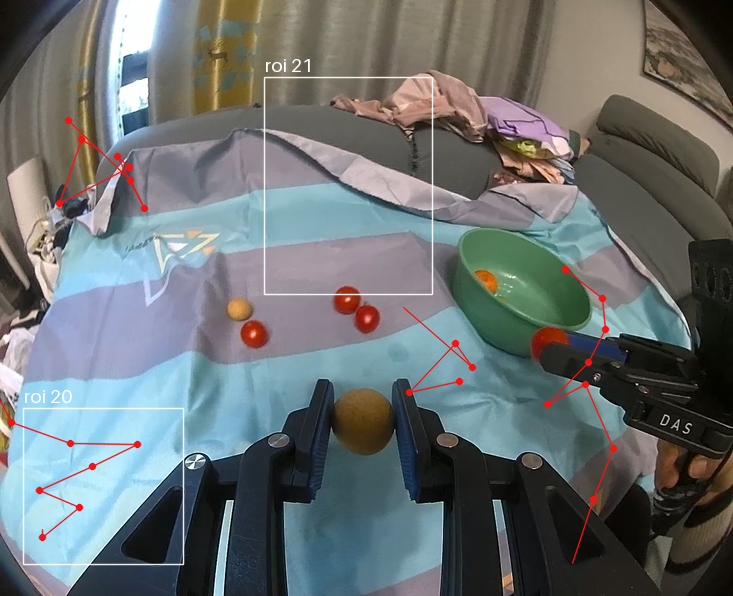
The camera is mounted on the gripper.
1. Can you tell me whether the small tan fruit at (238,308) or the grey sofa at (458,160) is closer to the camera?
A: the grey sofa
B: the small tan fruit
B
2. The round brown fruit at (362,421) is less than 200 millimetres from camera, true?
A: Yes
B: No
A
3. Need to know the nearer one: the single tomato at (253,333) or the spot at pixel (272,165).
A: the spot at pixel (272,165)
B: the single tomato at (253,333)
B
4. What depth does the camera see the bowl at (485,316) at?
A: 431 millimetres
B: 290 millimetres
B
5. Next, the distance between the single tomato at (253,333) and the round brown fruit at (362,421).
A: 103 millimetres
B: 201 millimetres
B
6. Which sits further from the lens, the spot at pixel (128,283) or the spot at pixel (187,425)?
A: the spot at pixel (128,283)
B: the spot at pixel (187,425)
A
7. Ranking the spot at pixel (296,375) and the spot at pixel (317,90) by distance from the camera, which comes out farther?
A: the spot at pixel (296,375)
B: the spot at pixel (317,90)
B
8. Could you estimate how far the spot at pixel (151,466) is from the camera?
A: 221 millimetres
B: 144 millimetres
B
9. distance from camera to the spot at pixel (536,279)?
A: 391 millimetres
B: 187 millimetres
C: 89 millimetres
A
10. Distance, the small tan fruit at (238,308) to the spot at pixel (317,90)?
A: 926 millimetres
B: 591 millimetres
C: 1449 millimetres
A
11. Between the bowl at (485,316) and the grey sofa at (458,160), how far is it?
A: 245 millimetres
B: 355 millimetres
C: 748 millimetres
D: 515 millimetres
D
